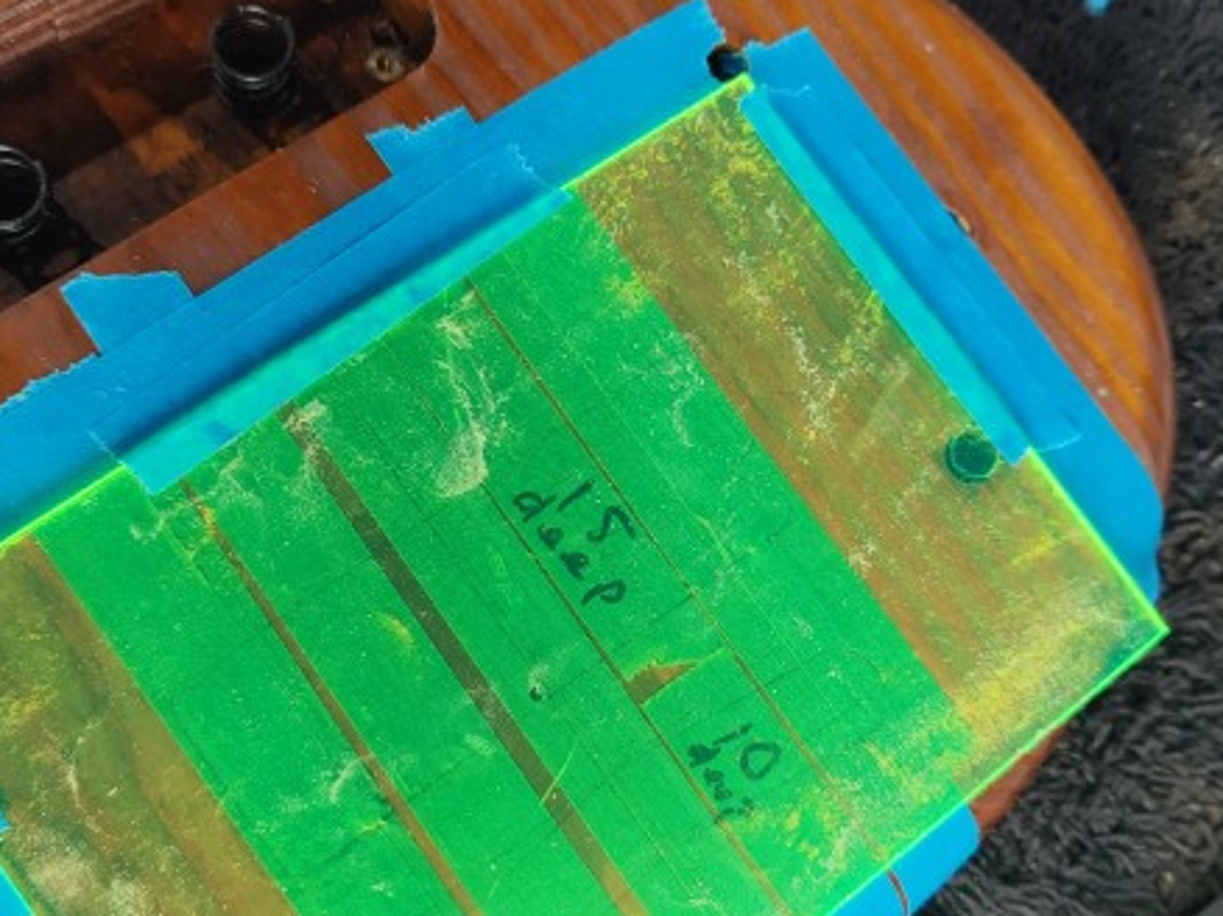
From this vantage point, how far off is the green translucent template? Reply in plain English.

The range from the camera to the green translucent template is 12.6 inches.

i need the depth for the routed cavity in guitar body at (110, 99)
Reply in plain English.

Along the camera's viewing axis, the routed cavity in guitar body at (110, 99) is 13.9 inches out.

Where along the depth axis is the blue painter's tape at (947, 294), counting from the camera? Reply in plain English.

The camera is separated from the blue painter's tape at (947, 294) by 13.4 inches.

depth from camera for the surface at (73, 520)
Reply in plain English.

The surface at (73, 520) appears at a camera distance of 12.3 inches.

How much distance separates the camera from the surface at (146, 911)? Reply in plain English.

The range from the camera to the surface at (146, 911) is 12.1 inches.

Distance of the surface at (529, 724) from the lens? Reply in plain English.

The picture puts the surface at (529, 724) at a depth of 12.6 inches.

